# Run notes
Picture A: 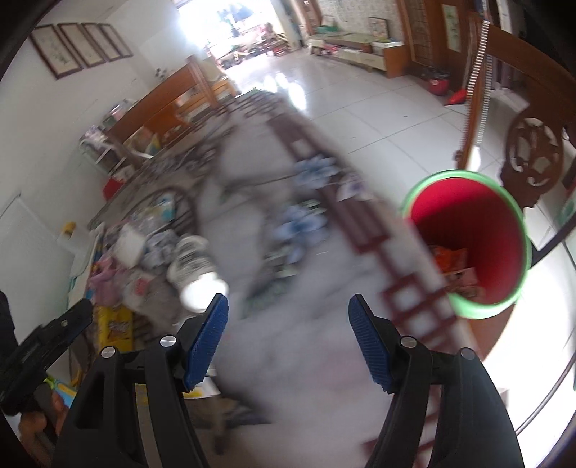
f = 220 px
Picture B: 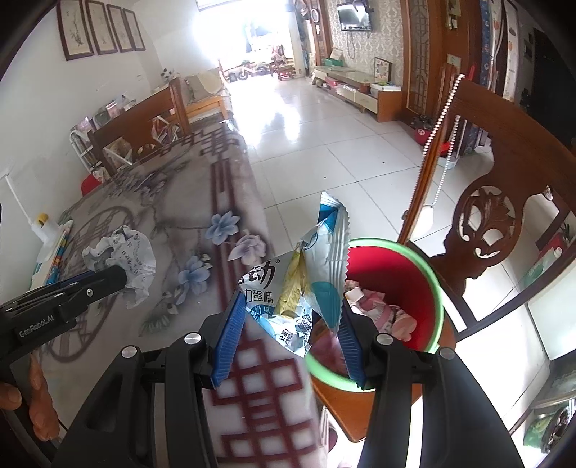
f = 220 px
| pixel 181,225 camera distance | 0.356m. |
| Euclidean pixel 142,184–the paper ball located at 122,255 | 0.478m. |
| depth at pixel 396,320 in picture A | 0.172m. |
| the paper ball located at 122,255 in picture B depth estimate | 0.137m. |
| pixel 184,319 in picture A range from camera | 0.257m. |
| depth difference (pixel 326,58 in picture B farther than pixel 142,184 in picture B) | 2.233m. |
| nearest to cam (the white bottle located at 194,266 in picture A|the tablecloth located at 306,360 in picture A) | The tablecloth. |
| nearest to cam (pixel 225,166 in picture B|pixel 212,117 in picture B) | Pixel 225,166 in picture B. |
